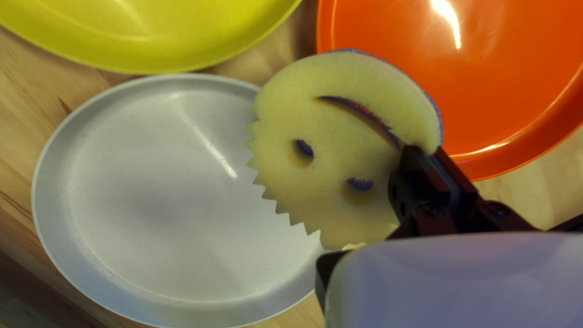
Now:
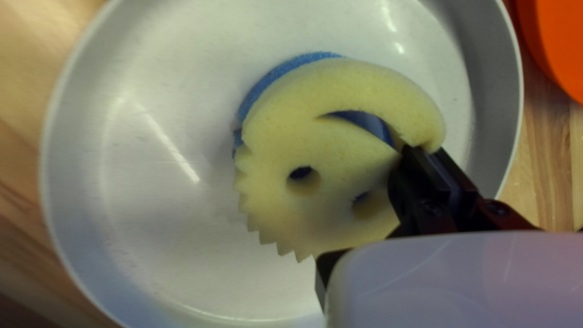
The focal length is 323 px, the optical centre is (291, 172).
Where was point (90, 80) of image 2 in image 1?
[59, 158]
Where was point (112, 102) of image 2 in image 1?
[76, 166]
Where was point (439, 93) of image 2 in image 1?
hidden
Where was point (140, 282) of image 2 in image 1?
[98, 269]
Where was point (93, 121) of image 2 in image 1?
[65, 176]
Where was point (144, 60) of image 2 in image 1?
[92, 145]
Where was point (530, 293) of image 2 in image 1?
on the gripper
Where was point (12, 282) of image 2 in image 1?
[27, 261]
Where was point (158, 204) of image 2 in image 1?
[107, 223]
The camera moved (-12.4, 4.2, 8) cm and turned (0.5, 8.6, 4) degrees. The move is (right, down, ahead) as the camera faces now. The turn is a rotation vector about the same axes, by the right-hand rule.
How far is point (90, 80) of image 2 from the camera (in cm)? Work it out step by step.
Same point in image 1: (59, 158)
Lens distortion: small
With the camera's turn undone = (59, 158) rotated by (-0.5, -8.6, -4) degrees = (-24, 179)
Parallax in x = -24 − 90 = -114 px
Pixels from centre = -24 − 291 = -315 px
Depth = (focal length × move right − pixels from centre × move ahead) / parallax = (323 × (-12.4) − (-315) × 8) / (-114) = (-4005.2 − (-2520)) / (-114) = -1485.2 / (-114) = 13.0 cm
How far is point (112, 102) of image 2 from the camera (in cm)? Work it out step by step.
Same point in image 1: (76, 166)
Lens distortion: small
With the camera's turn undone = (76, 166) rotated by (-0.5, -8.6, -4) degrees = (-2, 187)
Parallax in x = -2 − 112 = -114 px
Pixels from centre = -2 − 291 = -293 px
Depth = (focal length × move right − pixels from centre × move ahead) / parallax = (323 × (-12.4) − (-293) × 8) / (-114) = (-4005.2 − (-2344)) / (-114) = -1661.2 / (-114) = 14.6 cm
